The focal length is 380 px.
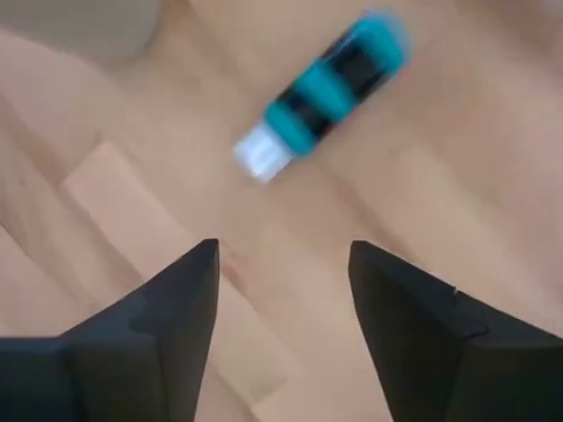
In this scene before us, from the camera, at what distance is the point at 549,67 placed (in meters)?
0.217

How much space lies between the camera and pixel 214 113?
22.5 centimetres

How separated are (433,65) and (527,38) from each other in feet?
0.165

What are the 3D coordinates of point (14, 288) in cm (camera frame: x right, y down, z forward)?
(-17.8, 5.2, 24.0)

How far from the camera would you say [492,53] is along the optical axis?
217 mm

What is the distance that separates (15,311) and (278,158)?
0.205m

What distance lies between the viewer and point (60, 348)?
0.108 ft

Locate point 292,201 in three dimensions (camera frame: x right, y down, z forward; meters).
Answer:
(0.006, -0.006, 0.229)

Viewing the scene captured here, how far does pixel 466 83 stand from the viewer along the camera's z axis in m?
0.219

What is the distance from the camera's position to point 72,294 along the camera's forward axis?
239 millimetres

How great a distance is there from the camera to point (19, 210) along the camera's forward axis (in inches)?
9.23

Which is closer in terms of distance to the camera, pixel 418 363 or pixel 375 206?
pixel 418 363

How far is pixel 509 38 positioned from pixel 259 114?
14.3 cm

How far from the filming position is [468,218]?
0.227 metres

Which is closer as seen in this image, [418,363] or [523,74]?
[418,363]

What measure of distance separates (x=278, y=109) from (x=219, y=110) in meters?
0.045

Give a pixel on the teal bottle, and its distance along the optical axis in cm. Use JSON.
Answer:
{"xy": [321, 94], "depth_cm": 19.1}

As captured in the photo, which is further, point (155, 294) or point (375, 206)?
point (375, 206)
